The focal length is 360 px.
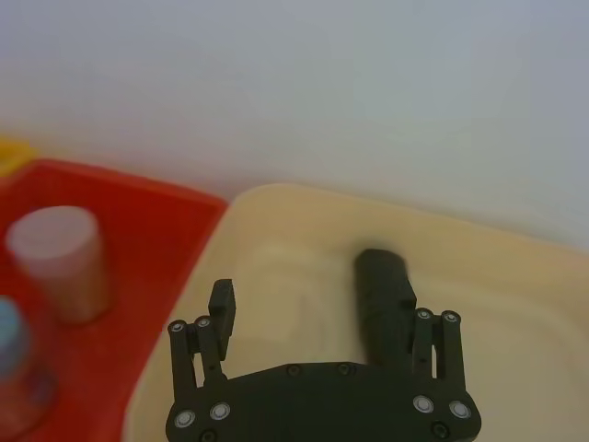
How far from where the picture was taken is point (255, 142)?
0.323 meters

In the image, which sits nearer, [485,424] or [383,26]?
[383,26]

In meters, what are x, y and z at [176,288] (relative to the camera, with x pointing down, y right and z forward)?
(0.043, -0.076, 0.230)

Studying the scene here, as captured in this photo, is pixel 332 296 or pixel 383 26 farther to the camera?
pixel 332 296

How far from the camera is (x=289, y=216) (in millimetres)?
336

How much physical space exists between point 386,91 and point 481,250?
16.9 centimetres

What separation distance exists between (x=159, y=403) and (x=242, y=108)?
0.735ft

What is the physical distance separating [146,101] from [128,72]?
1.05 inches

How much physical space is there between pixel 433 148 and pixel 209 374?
9.56 inches

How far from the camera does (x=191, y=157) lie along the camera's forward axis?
1.137ft

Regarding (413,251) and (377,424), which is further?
(413,251)

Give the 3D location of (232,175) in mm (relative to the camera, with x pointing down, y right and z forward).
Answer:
(-45, -62, 353)

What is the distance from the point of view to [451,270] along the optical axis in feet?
1.131

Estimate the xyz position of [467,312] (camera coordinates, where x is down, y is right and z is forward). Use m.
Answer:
(0.086, 0.160, 0.337)

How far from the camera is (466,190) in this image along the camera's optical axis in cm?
31.1

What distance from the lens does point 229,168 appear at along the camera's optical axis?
34.8 cm

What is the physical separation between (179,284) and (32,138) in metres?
0.259

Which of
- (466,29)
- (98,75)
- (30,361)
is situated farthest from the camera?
(98,75)

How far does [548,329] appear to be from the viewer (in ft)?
1.092

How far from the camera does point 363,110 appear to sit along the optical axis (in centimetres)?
28.1

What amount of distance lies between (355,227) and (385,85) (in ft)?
0.419

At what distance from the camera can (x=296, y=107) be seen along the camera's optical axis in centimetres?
29.2

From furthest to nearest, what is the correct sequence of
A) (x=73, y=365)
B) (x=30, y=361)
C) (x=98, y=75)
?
(x=98, y=75) → (x=73, y=365) → (x=30, y=361)
